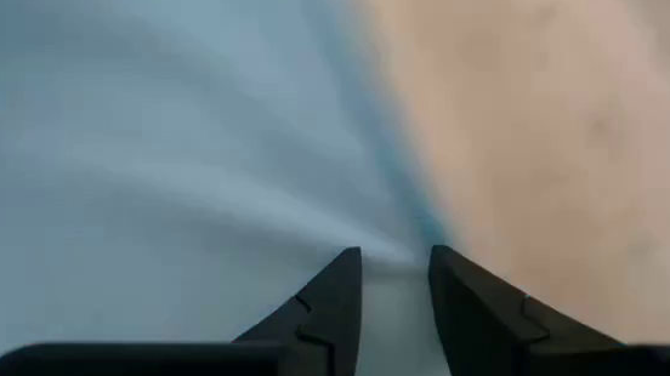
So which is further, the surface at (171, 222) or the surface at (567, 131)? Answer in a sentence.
Of the surface at (171, 222) and the surface at (567, 131), the one farther from the camera is the surface at (567, 131).
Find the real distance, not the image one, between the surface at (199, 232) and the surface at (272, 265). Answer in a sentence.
distance from the surface at (199, 232) to the surface at (272, 265) is roughly 2.4 cm
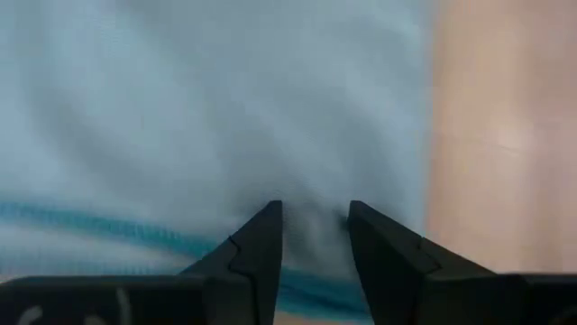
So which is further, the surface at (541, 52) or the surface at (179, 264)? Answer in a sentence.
Of the surface at (541, 52) and the surface at (179, 264), the one farther from the camera is the surface at (541, 52).
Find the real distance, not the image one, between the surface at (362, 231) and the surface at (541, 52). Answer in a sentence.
distance from the surface at (362, 231) to the surface at (541, 52) is roughly 14.8 cm
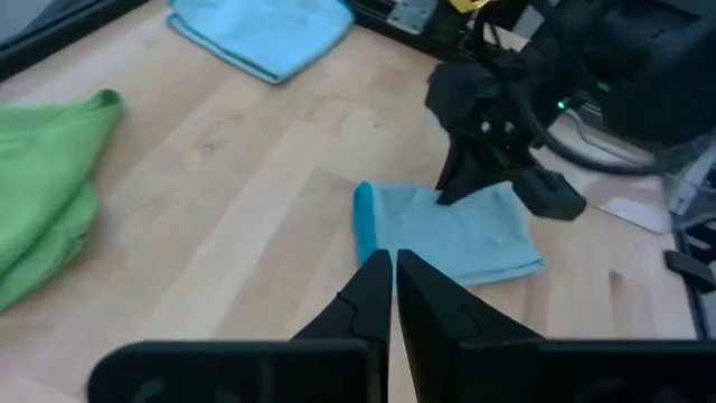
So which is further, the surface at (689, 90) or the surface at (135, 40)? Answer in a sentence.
Of the surface at (689, 90) and the surface at (135, 40), the one farther from the camera is the surface at (135, 40).
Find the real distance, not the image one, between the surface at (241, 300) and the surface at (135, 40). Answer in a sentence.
distance from the surface at (241, 300) to the surface at (135, 40) is roughly 34.1 cm
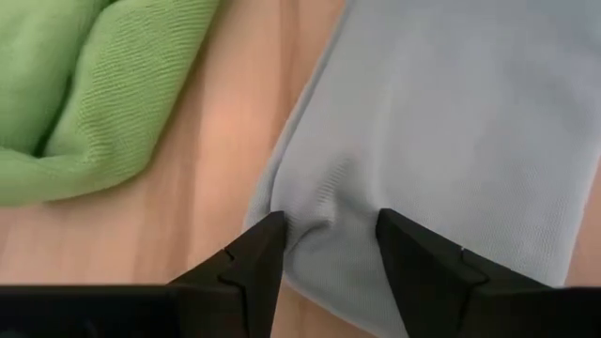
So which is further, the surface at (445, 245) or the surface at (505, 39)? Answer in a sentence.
Of the surface at (445, 245) and the surface at (505, 39), the one farther from the camera is the surface at (505, 39).
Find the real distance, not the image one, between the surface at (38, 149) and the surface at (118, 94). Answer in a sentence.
distance from the surface at (38, 149) to the surface at (118, 94) is roughly 4.5 cm
